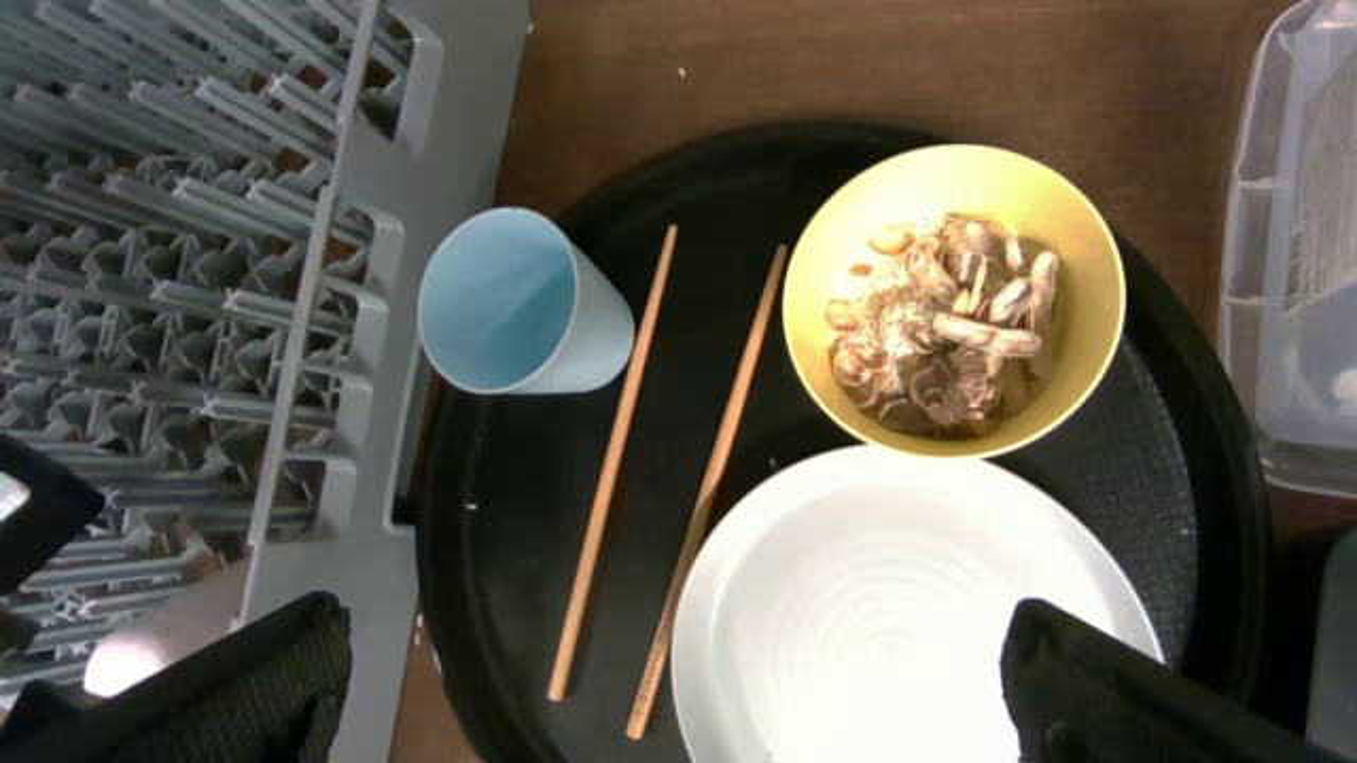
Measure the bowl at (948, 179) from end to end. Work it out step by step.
Actual span ≈ 12.1 cm
Opposite edges: (783, 300), (1124, 300)
Span in the image = 1124 − 783 = 341 px
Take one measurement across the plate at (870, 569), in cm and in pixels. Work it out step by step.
Actual span ≈ 17.5 cm
Opposite edges: (681, 604), (1139, 604)
Span in the image = 1139 − 681 = 458 px
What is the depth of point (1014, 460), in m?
0.282
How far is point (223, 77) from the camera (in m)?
0.459
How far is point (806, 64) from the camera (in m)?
0.342
